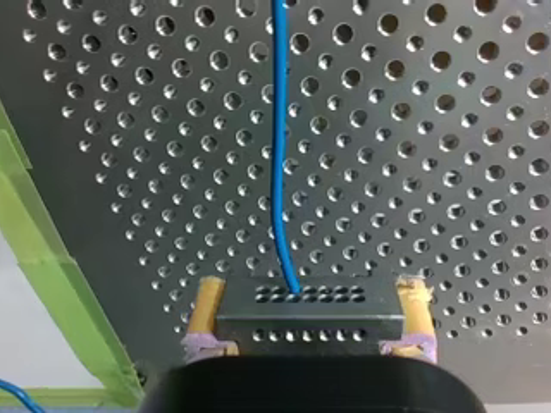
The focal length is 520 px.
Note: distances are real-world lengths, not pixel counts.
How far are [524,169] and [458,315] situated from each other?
10.1 centimetres

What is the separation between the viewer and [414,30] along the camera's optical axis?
8.92 inches

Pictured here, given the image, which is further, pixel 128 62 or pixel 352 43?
pixel 128 62

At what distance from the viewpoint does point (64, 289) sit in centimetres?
35.6

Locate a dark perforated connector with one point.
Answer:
[303,312]

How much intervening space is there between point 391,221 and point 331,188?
0.125 ft

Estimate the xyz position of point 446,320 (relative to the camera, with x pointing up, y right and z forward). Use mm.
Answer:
(-70, 104, 309)

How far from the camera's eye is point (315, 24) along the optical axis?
233 mm

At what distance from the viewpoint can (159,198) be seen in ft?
0.990

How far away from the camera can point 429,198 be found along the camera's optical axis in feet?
0.888

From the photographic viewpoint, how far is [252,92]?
0.840 ft

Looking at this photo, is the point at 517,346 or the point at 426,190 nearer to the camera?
the point at 426,190

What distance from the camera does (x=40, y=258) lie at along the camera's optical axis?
0.344m

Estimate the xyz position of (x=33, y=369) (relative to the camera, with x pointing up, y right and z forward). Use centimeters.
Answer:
(-12.6, -18.7, 41.2)

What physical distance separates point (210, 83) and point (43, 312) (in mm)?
219

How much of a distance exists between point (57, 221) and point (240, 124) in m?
0.139

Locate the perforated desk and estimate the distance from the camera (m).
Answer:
(496, 172), 0.257 m

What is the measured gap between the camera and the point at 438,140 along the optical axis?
0.824 ft

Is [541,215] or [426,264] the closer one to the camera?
[541,215]
